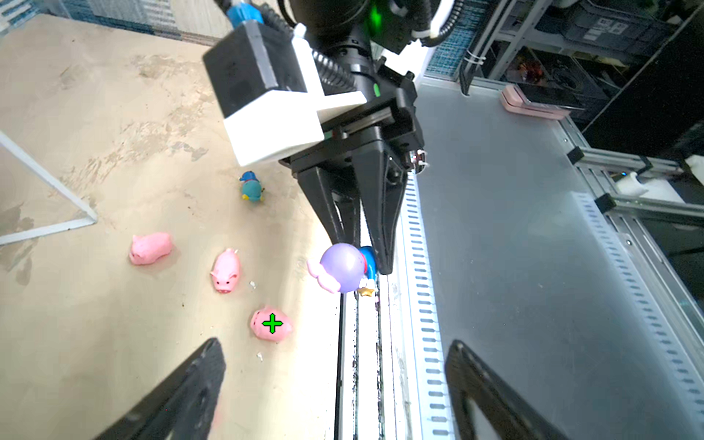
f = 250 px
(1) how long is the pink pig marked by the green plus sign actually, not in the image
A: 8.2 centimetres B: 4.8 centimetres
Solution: B
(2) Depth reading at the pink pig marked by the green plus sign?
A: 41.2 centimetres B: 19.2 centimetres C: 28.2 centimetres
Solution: C
